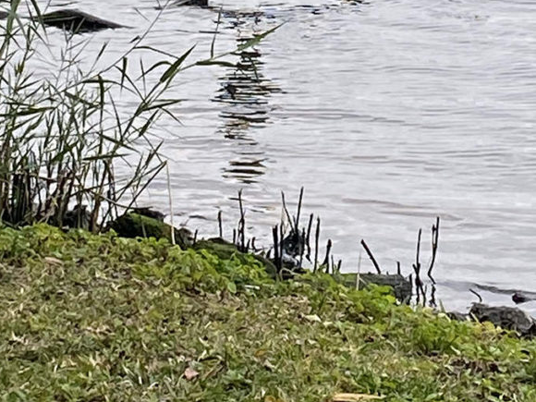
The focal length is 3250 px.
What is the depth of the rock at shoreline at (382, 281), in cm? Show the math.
Edge pixels: (338, 275), (411, 298)
Physical size ≈ 32.0 cm
Apparent size = √((411 - 338)² + (298 - 275)²) = 77 px
Depth = focal length · physical size / apparent size = 3250 · 32.0 / 77 = 1350.6 cm
